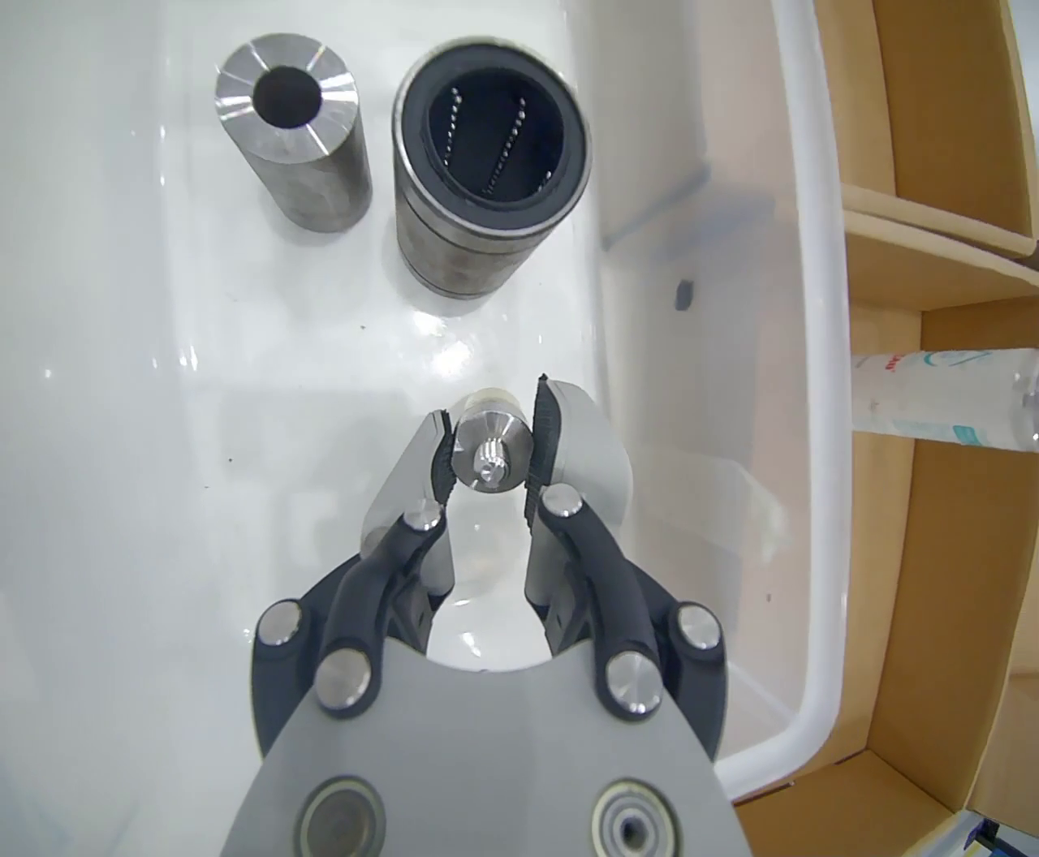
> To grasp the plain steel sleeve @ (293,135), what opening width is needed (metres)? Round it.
0.04 m.
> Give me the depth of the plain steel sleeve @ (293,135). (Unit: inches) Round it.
4 in.
